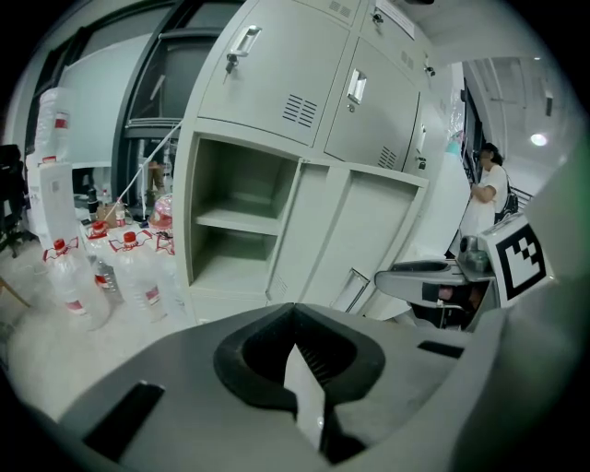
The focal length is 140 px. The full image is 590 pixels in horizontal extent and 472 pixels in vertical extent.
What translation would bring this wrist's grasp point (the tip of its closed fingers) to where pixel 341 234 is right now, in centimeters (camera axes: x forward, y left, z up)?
(11.4, -6.9, 5.5)

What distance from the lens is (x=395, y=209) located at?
153 millimetres

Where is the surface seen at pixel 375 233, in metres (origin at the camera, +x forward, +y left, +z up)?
(0.176, -0.111, 0.002)

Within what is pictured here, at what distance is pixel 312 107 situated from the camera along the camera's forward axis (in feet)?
0.797

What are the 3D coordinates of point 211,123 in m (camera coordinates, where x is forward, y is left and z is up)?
(0.210, 0.168, 0.225)

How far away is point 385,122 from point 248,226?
50.7 cm

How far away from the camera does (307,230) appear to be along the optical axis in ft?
0.955

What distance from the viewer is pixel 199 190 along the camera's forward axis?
0.380 meters

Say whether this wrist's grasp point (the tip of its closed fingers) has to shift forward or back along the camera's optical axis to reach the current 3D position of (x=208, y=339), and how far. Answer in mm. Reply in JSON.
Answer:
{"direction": "back", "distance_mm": 61}

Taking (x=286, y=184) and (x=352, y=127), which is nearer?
(x=352, y=127)

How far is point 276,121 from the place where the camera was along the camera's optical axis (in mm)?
242

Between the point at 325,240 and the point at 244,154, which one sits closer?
the point at 325,240

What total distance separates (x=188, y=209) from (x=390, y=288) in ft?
1.356

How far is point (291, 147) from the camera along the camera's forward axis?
0.275m

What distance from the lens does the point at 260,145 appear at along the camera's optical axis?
10.19 inches

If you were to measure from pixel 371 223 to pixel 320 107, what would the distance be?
0.938 ft

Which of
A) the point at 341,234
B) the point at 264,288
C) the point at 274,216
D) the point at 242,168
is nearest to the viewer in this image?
the point at 341,234

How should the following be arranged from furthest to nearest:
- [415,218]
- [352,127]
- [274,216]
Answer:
[274,216] → [352,127] → [415,218]

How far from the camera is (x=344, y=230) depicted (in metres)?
0.219

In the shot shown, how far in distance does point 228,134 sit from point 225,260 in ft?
1.509

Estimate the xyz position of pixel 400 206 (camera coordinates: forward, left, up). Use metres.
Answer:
(0.148, -0.132, 0.036)

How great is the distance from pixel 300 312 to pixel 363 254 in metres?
0.142

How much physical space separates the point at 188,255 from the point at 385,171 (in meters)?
0.469

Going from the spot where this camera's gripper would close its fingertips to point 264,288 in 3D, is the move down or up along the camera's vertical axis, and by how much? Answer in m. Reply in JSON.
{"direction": "down", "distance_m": 0.133}

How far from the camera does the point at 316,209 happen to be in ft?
0.884

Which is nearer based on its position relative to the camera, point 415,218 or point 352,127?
point 415,218

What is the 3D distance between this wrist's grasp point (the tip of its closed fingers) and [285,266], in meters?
0.255
